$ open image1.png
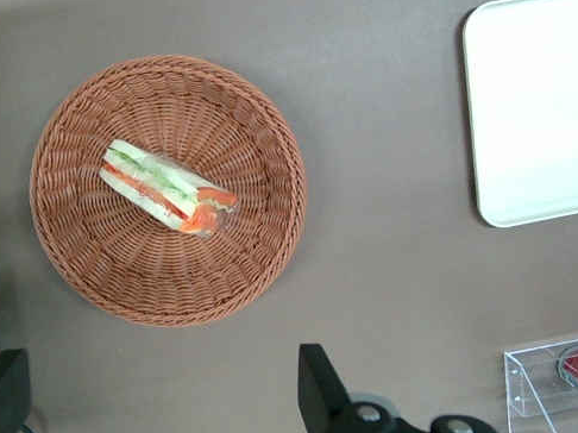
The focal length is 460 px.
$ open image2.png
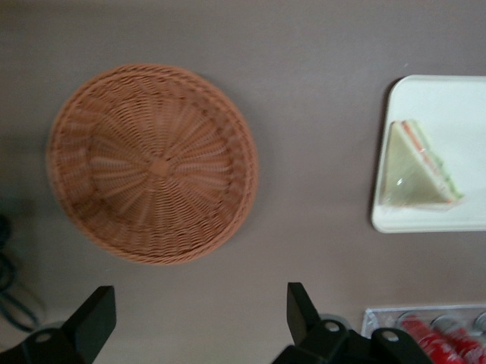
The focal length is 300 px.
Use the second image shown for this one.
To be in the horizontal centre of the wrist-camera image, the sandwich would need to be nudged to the left.
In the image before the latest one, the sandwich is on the left.
